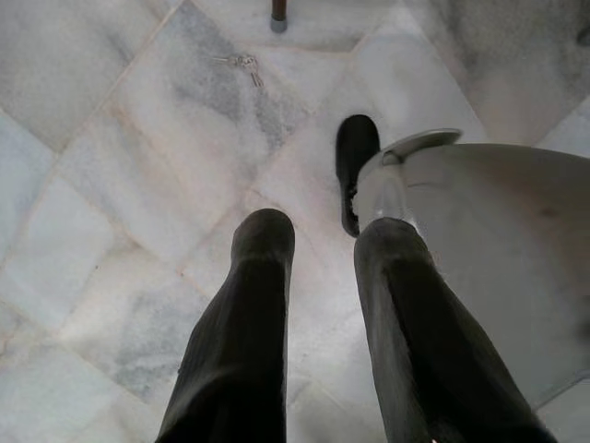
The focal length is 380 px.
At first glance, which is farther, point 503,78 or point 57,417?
point 57,417

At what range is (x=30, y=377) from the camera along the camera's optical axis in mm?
692

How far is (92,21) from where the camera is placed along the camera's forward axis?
578 millimetres

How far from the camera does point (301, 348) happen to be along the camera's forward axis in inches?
26.23

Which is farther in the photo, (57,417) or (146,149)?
(57,417)

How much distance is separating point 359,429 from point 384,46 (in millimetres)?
672

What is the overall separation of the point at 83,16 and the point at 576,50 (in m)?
0.767

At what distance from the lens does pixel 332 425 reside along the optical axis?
0.691 m

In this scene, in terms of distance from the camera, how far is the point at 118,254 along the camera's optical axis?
2.122 ft

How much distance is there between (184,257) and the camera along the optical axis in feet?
2.119

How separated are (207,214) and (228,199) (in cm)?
4.4

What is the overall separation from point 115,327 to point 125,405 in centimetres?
16.0

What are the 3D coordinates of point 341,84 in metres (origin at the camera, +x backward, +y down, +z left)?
(-0.587, -0.213, -0.069)

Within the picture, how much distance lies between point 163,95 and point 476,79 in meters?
0.496

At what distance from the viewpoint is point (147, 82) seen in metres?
0.593

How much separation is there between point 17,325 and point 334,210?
0.611 meters

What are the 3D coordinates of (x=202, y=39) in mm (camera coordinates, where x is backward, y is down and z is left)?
(-580, -282, 149)

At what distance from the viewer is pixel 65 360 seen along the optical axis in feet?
2.248

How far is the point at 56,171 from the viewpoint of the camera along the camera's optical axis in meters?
0.623

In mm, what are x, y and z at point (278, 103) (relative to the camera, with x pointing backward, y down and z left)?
(-595, -185, 30)
